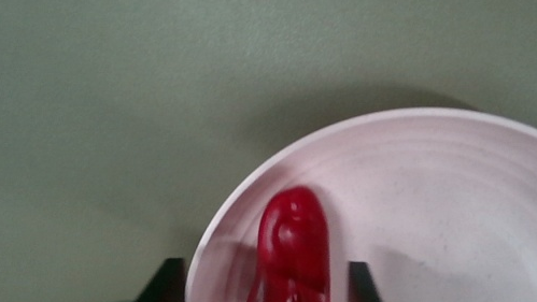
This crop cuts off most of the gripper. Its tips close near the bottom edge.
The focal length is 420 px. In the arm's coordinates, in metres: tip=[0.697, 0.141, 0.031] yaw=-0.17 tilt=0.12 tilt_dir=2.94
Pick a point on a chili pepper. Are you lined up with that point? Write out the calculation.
Chili pepper: pixel (288, 288)
Where the gripper would land: (265, 295)
Offset right in the image ~ 0.010 m
Offset up in the image ~ 0.004 m
Image right, in the arm's axes = (cos(yaw), sin(yaw)) = (cos(-0.17), sin(-0.17)) = (0.986, -0.169)
Image up, in the arm's axes = (-sin(yaw), cos(yaw)) = (0.169, 0.986)
Move = offset right * image right + offset up * image up = 0.010 * (0.986, -0.169) + 0.004 * (0.169, 0.986) = (0.011, 0.002) m
Goal = tip + move = (0.697, 0.141) + (0.011, 0.002) = (0.708, 0.143) m
Distance to move = sqrt(0.011**2 + 0.002**2) = 0.011 m
Lined up (within 0.02 m)? 0.011 < 0.02, so yes
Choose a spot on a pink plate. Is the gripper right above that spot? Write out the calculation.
Pink plate: pixel (482, 231)
Where the gripper would land: (265, 295)
Offset right in the image ~ 0.089 m
Offset up in the image ~ 0.020 m
Image right, in the arm's axes = (cos(yaw), sin(yaw)) = (cos(-0.17), sin(-0.17)) = (0.986, -0.169)
Image up, in the arm's axes = (-sin(yaw), cos(yaw)) = (0.169, 0.986)
Move = offset right * image right + offset up * image up = 0.089 * (0.986, -0.169) + 0.020 * (0.169, 0.986) = (0.091, 0.005) m
Goal = tip + move = (0.697, 0.141) + (0.091, 0.005) = (0.788, 0.146) m
Distance to move = sqrt(0.091**2 + 0.005**2) = 0.091 m
Lined up (within 0.02 m)? 0.091 >= 0.02, so no
